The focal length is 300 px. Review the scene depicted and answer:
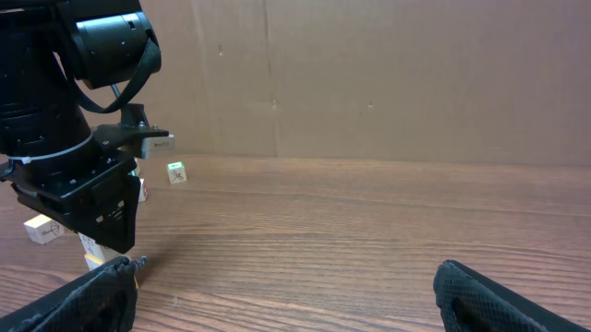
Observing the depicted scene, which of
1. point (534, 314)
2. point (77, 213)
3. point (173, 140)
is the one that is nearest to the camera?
point (534, 314)

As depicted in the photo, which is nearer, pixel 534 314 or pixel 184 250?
pixel 534 314

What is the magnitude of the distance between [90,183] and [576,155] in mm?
743

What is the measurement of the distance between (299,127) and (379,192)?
218mm

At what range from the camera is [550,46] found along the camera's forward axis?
48.2 centimetres

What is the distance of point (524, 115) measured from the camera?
53.1 cm

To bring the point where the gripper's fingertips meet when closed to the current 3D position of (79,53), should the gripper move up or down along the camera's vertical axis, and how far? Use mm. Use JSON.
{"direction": "up", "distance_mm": 115}

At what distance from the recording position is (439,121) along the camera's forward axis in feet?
1.854

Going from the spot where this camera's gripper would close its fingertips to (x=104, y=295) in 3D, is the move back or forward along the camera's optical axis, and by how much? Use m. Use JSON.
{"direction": "back", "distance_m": 0.021}

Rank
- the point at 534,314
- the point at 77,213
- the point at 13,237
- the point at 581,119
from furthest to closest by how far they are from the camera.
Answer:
the point at 581,119 > the point at 13,237 > the point at 77,213 > the point at 534,314

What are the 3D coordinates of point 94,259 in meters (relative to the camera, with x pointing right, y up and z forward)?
(-0.202, -0.097, 0.302)

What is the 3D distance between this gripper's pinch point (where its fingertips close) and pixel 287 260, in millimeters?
284

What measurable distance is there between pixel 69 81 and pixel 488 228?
1.617 ft

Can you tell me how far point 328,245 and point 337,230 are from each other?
0.036 m

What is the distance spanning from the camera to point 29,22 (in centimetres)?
20.0

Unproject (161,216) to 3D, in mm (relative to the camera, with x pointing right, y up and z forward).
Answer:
(-206, -81, 468)

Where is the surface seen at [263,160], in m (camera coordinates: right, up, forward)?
(-0.063, 0.010, 0.649)

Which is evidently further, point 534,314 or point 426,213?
point 426,213

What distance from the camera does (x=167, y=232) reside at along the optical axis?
0.430 m

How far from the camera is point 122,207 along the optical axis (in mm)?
278

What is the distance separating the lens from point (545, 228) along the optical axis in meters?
0.397

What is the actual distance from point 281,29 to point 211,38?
14.1 centimetres

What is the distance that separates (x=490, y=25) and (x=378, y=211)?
1.182ft

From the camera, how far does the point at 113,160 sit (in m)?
0.257

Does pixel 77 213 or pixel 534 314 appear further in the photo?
pixel 77 213

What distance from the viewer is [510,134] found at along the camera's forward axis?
0.549 meters

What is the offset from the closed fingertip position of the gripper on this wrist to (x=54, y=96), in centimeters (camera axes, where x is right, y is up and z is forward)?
(-17.5, 8.5, 12.3)
